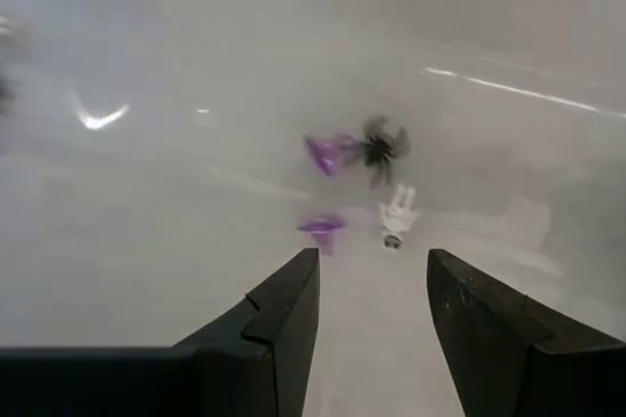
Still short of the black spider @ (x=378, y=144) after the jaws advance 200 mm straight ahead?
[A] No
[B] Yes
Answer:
A
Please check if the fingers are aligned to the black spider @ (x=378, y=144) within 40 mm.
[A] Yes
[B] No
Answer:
A
